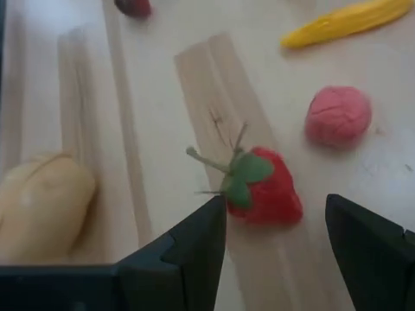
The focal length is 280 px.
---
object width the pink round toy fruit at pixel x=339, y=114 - 2.5cm
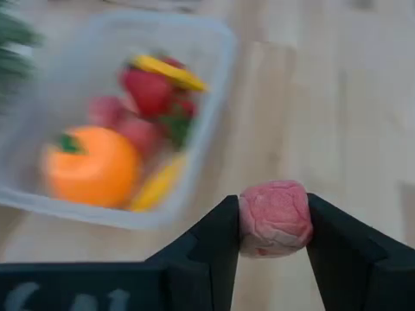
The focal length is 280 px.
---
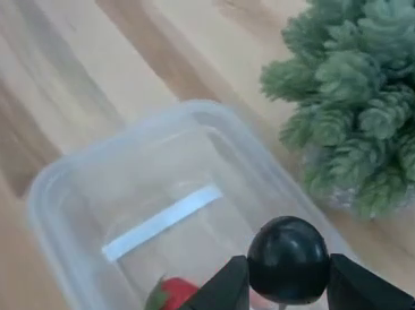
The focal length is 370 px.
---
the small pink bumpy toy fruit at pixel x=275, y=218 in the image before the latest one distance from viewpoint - 8.8cm
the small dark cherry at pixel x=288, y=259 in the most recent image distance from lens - 10.1cm
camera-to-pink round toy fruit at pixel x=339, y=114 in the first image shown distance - 11.5cm
